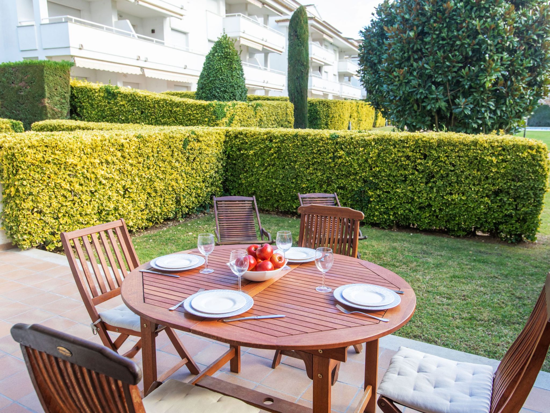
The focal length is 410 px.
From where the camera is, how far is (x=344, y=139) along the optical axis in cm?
775

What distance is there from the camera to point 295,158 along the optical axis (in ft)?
27.2

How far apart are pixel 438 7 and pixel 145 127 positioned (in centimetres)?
665

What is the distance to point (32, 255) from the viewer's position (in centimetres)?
569

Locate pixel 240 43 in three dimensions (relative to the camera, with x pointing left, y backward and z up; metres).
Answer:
(2.00, -23.61, 9.39)

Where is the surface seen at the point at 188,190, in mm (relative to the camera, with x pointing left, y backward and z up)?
(1720, -8141, 317)

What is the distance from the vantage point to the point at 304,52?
1828 cm

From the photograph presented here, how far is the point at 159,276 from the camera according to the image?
2.77 m

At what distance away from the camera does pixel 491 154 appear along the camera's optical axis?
6707mm

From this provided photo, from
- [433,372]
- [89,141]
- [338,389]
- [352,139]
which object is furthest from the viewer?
[352,139]

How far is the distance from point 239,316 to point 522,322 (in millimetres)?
3289

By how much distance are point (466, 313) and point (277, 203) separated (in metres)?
5.02

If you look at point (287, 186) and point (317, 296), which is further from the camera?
point (287, 186)

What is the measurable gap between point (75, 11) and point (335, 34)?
2453 centimetres

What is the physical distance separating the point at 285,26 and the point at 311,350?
1299 inches

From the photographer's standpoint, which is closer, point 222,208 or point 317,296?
point 317,296

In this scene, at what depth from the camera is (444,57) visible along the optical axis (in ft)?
27.8

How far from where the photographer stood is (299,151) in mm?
8219

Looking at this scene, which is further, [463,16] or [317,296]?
[463,16]

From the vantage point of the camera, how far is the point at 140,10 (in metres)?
18.8

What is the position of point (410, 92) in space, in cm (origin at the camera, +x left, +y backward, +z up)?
(-304, -919, 255)

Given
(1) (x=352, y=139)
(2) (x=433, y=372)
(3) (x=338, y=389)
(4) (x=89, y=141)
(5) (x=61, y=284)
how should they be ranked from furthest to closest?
(1) (x=352, y=139), (4) (x=89, y=141), (5) (x=61, y=284), (3) (x=338, y=389), (2) (x=433, y=372)

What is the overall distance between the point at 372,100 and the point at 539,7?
4030 mm
